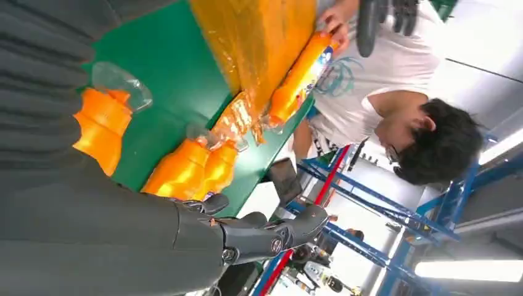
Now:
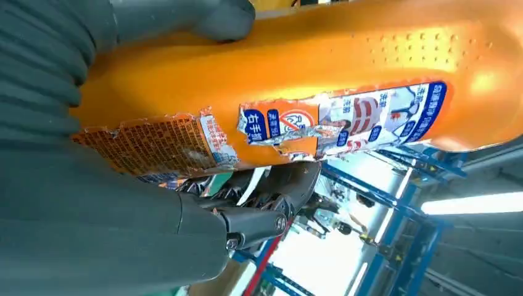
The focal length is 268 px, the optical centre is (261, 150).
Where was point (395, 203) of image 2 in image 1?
[387, 262]
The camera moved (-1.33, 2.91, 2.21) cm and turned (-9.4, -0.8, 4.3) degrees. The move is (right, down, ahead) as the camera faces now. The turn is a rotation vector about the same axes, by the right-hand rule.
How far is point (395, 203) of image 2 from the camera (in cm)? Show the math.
Match in image 1: (387, 262)
Lens distortion: small
Without the rotation = (387, 262) rotated by (9.4, 0.8, -4.3) degrees = (391, 205)
Shift in x = 391 - 395 = -4 px, too small to triangulate
Depth by eye: about 229.0 cm
